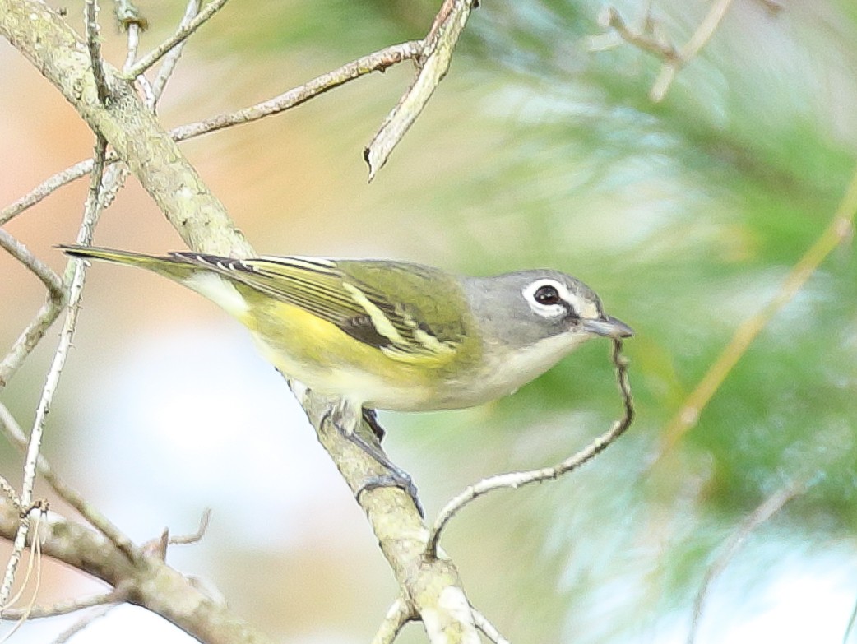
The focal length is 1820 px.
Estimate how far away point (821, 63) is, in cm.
42.9
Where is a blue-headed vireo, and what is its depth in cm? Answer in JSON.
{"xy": [394, 322], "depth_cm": 44.9}
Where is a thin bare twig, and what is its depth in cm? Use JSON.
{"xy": [303, 90], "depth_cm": 35.6}
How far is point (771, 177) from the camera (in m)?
0.433
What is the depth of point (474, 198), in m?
0.448
